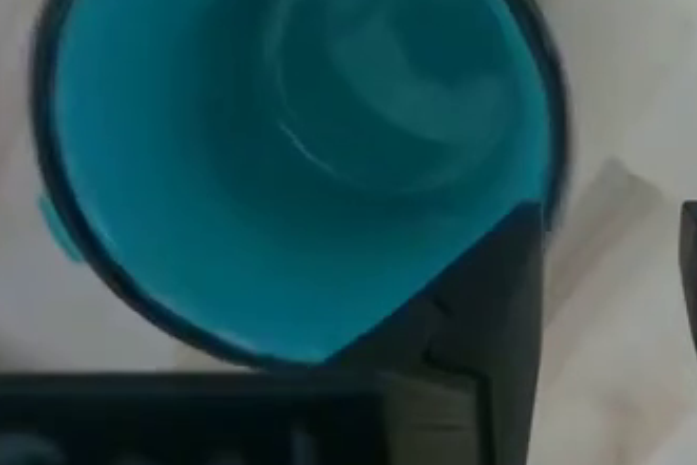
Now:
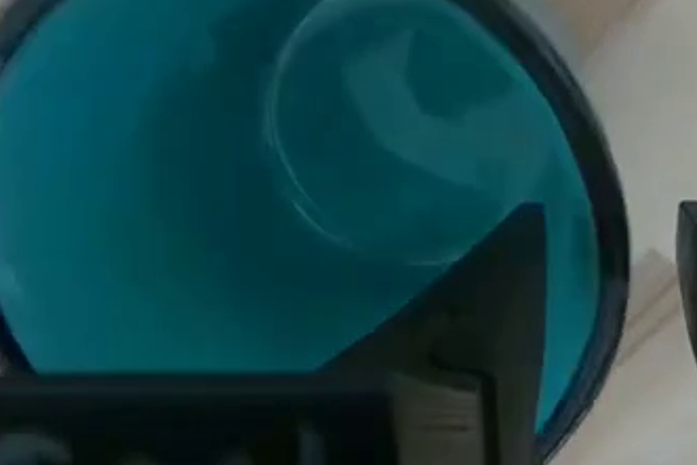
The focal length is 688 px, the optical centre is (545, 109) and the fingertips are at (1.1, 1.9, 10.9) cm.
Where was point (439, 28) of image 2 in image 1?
out of view
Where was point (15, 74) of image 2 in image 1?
[72, 38]
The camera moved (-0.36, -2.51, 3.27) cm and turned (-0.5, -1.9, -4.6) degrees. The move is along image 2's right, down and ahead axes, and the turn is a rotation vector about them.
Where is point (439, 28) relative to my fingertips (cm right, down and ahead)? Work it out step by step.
Match in image 1: out of view, so can't triangulate
Depth by eye ~ 18.6 cm
Right of the camera = (x - centre x) * depth / focal length = (439 - 545) * 18.6 / 688 = -2.9 cm
Down from the camera = (y - centre y) * depth / focal length = (28 - 109) * 18.6 / 688 = -2.2 cm
Offset = (right, down, depth) - fingertips = (-2.9, -2.2, 18.6) - (1.1, 1.9, 10.9) = (-4.0, -4.1, 7.7) cm
Would the fingertips close on that exact spot? no
